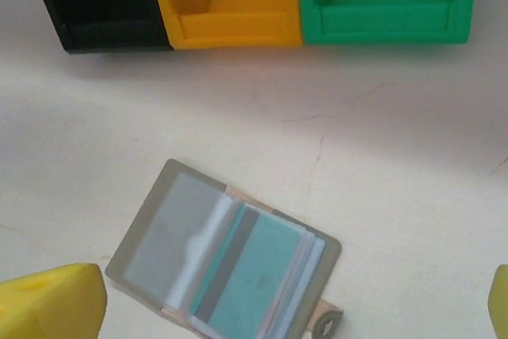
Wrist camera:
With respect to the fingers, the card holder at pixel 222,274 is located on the left.
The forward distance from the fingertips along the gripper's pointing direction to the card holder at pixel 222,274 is 151mm.
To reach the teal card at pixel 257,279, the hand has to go left.
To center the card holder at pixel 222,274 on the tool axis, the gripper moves 53mm left and 148mm down.
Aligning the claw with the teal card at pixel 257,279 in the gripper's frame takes 27mm left and 145mm down.
